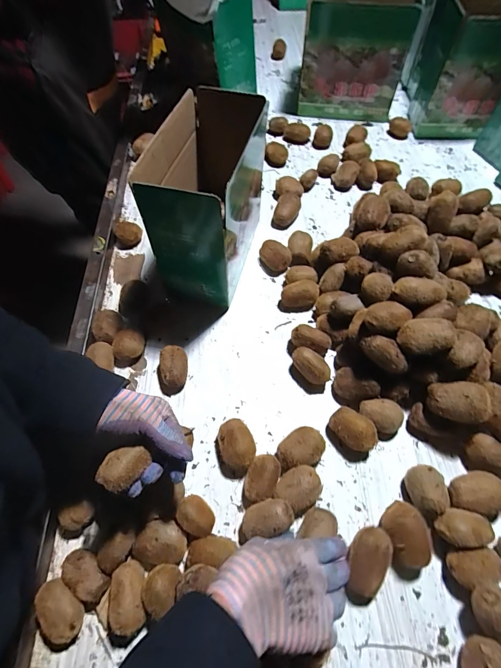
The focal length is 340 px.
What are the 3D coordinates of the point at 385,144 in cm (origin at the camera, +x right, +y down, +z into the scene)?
(34.6, -48.5, 86.3)

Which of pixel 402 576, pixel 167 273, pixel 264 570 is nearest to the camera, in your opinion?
pixel 264 570

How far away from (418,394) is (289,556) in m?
0.29

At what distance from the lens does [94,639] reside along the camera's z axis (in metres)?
0.39

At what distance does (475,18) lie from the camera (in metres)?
0.65

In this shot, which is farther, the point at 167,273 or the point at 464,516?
the point at 167,273

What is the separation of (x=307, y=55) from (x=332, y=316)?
28.67 inches

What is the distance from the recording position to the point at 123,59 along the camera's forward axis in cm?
165.1

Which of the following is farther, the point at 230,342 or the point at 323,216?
the point at 323,216

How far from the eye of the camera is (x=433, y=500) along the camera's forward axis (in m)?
0.41

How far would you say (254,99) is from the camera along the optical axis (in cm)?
52.8

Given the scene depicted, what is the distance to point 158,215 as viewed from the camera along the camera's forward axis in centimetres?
45.9

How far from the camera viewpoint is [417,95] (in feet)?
3.14

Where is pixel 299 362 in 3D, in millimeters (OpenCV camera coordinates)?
(77, 44, 523)

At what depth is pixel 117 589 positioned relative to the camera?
14.99 inches

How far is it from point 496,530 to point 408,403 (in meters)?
0.18

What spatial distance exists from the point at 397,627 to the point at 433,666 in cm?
4.6

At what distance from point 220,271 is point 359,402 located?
288mm

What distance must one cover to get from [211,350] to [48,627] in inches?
15.35

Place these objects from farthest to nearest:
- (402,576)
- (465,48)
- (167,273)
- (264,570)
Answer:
(465,48) > (167,273) > (402,576) > (264,570)

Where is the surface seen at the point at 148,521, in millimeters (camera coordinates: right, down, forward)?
(-128, 236, 424)

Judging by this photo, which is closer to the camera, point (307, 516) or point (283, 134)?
point (307, 516)

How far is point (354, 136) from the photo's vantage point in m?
0.83
